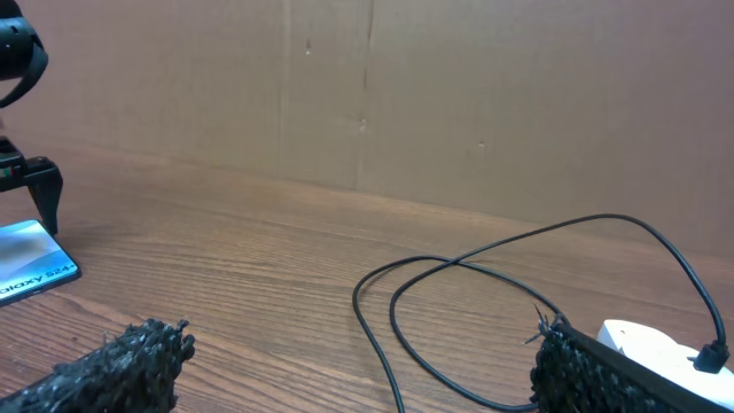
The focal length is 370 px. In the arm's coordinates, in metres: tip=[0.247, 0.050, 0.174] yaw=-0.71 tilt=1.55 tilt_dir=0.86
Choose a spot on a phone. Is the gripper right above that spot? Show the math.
Phone: pixel (39, 267)
Spot straight below the gripper: below the picture
Gap right in the picture ≈ -0.328 m
Gap up in the picture ≈ 0.247 m
Picture right, in the arm's axes = (cos(yaw), sin(yaw)) = (cos(-0.71), sin(-0.71)) = (0.758, -0.652)
Picture up, in the arm's axes = (-sin(yaw), cos(yaw)) = (0.652, 0.758)
Move = gap right × picture right + gap up × picture up = -0.328 × (0.758, -0.652) + 0.247 × (0.652, 0.758) = (-0.088, 0.401) m
Goal = tip + move = (0.247, 0.050) + (-0.088, 0.401) = (0.159, 0.451) m
Length of the move = √((-0.088)² + 0.401²) = 0.411 m
Lined up (within 0.02 m)? 0.411 ≥ 0.02, so no
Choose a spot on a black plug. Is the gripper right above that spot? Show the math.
Black plug: pixel (709, 361)
Spot straight below the gripper: below the picture
Gap right in the picture ≈ 0.258 m
Gap up in the picture ≈ 0.124 m
Picture right, in the arm's axes = (cos(yaw), sin(yaw)) = (cos(-0.71), sin(-0.71)) = (0.758, -0.652)
Picture up, in the arm's axes = (-sin(yaw), cos(yaw)) = (0.652, 0.758)
Move = gap right × picture right + gap up × picture up = 0.258 × (0.758, -0.652) + 0.124 × (0.652, 0.758) = (0.276, -0.074) m
Goal = tip + move = (0.247, 0.050) + (0.276, -0.074) = (0.523, -0.024) m
Length of the move = √(0.276² + (-0.074)²) = 0.286 m
Lined up (within 0.02 m)? 0.286 ≥ 0.02, so no
